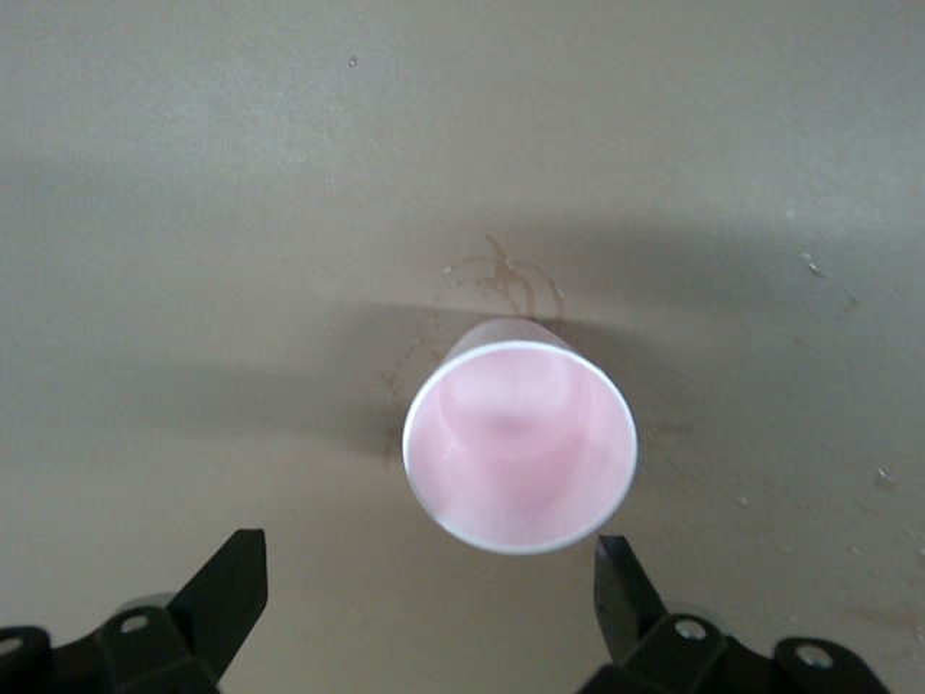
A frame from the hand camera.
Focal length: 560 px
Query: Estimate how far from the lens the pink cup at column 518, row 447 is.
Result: 27 cm
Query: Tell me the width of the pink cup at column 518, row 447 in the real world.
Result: 8 cm
